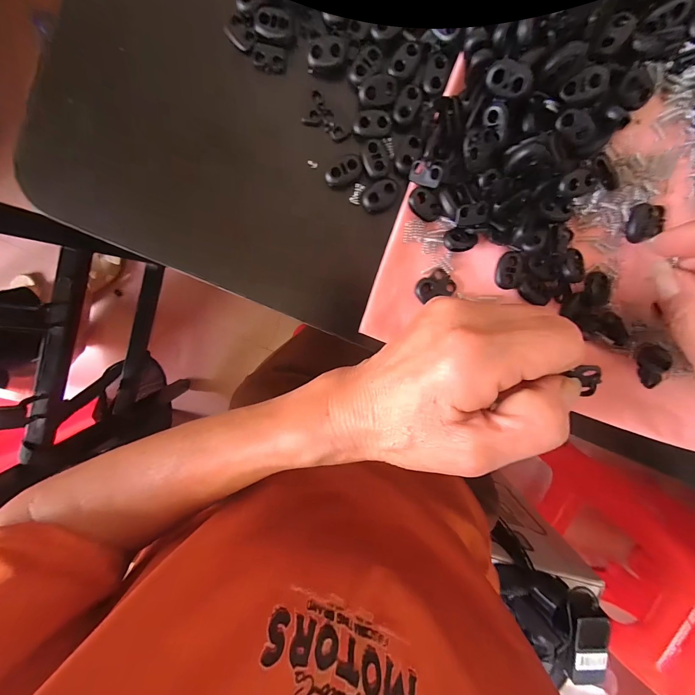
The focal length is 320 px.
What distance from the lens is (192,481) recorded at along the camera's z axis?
183 millimetres

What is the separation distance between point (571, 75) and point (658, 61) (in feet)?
0.19

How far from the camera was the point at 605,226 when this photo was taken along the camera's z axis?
0.19m

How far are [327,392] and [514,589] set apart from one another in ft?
1.96

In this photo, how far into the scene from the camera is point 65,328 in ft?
1.45

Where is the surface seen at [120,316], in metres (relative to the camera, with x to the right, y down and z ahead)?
(-0.687, -0.093, 0.970)

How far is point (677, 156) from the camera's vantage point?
0.18 meters

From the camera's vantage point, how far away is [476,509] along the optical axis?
345mm

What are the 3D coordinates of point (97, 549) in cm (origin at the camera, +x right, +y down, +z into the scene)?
(-14.5, 11.7, 18.6)

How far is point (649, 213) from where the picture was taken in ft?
0.60

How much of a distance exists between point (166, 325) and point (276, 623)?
938 mm

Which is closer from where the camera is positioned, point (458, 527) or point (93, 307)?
point (458, 527)

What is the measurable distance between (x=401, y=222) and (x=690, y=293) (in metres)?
0.14

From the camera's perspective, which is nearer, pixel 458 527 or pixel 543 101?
pixel 543 101

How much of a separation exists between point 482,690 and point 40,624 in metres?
0.22

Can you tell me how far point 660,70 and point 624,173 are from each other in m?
0.05

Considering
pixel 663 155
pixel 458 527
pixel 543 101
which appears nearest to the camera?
pixel 543 101

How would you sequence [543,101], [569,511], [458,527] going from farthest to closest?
1. [569,511]
2. [458,527]
3. [543,101]

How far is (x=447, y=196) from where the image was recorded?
0.18 meters

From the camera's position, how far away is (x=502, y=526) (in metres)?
0.58

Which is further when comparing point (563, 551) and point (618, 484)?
point (618, 484)

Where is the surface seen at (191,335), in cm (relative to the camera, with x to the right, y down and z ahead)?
(-47.8, -3.7, 98.6)

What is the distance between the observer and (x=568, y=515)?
2.839 ft
